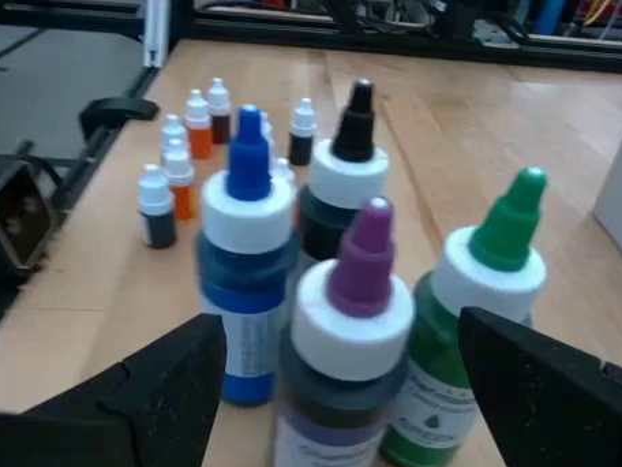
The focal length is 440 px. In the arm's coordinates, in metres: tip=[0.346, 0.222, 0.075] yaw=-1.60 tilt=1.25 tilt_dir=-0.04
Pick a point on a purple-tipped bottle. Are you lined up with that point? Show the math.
Purple-tipped bottle: pixel (341, 352)
Spot straight below the gripper: (345, 323)
Offset right in the picture ≈ -0.002 m
Offset up in the picture ≈ -0.011 m
Picture right, in the arm's axes = (cos(yaw), sin(yaw)) = (cos(-1.60), sin(-1.60)) = (-0.029, -1.000)
Picture up, in the arm's axes = (-sin(yaw), cos(yaw)) = (1.000, -0.029)
Move = offset right · picture right + offset up · picture up = -0.002 · (-0.029, -1.000) + (-0.011) · (1.000, -0.029) = (-0.011, 0.002) m
Goal = tip + move = (0.346, 0.222) + (-0.011, 0.002) = (0.335, 0.224) m
Distance to move = √((-0.011)² + 0.002²) = 0.011 m
Lined up (within 0.02 m)? 0.011 < 0.02, so yes
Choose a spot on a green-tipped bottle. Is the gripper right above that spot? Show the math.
Green-tipped bottle: pixel (489, 273)
Spot straight below the gripper: (345, 323)
Offset right in the picture ≈ 0.038 m
Offset up in the picture ≈ 0.012 m
Picture right, in the arm's axes = (cos(yaw), sin(yaw)) = (cos(-1.60), sin(-1.60)) = (-0.029, -1.000)
Picture up, in the arm's axes = (-sin(yaw), cos(yaw)) = (1.000, -0.029)
Move = offset right · picture right + offset up · picture up = 0.038 · (-0.029, -1.000) + 0.012 · (1.000, -0.029) = (0.011, -0.038) m
Goal = tip + move = (0.346, 0.222) + (0.011, -0.038) = (0.357, 0.184) m
Distance to move = √(0.011² + (-0.038)²) = 0.040 m
Lined up (within 0.02 m)? 0.040 ≥ 0.02, so no
